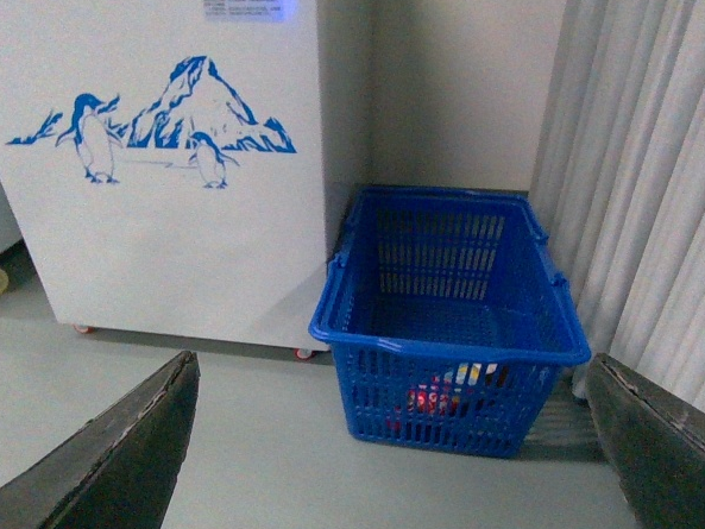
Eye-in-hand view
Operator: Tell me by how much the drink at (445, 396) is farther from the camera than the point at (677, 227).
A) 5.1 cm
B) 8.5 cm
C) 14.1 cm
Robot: C) 14.1 cm
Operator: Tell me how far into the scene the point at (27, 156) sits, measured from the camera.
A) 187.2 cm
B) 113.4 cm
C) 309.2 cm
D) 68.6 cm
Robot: D) 68.6 cm
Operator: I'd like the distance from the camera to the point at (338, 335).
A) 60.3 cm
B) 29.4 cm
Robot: A) 60.3 cm
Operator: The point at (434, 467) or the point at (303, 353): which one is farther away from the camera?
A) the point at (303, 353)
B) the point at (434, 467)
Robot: A) the point at (303, 353)
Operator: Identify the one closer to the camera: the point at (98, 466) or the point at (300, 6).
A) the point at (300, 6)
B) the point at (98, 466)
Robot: B) the point at (98, 466)
